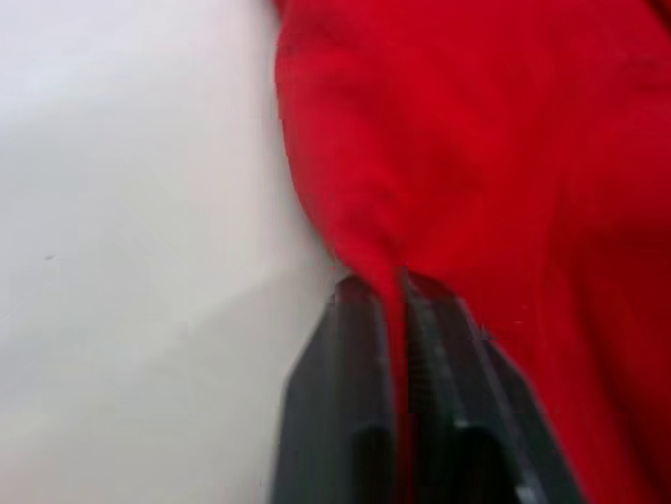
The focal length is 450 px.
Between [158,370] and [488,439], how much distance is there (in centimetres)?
6.4

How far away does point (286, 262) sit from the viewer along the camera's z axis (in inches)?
3.98

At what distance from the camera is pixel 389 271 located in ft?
0.274

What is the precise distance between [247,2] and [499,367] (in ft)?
0.362

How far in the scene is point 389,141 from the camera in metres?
0.102

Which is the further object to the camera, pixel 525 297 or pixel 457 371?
pixel 525 297

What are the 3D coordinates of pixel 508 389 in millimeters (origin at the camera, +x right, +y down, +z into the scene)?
(24, 19, 63)

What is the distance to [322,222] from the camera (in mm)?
91

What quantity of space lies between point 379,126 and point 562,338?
0.200ft

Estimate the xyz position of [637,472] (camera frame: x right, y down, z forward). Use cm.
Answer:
(5.9, 4.3, 8.8)

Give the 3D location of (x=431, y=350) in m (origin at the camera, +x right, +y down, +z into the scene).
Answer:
(0.014, 0.014, 0.066)

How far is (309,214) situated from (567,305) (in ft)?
0.197

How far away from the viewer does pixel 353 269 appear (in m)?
0.084

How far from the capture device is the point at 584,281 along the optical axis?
0.331 ft

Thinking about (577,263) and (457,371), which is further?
(577,263)

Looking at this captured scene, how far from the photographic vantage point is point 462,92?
0.379 ft

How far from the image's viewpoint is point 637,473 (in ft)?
0.288

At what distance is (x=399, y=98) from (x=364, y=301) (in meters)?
0.057

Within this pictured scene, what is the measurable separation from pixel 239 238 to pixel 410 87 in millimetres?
55

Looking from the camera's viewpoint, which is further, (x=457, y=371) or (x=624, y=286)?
(x=624, y=286)

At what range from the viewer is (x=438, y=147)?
0.107 m
